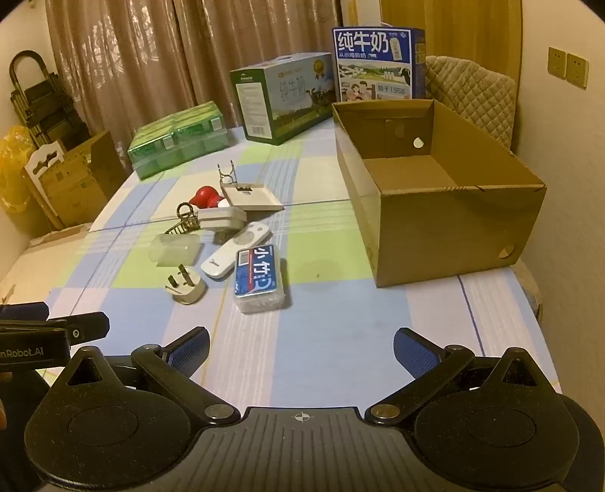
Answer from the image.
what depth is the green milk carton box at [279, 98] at About 0.585 m.
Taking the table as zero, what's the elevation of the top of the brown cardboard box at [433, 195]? About 0.130 m.
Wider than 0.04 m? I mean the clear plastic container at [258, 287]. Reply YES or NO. YES.
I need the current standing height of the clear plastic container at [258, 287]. About 0.030 m.
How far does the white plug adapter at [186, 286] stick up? About 0.033 m.
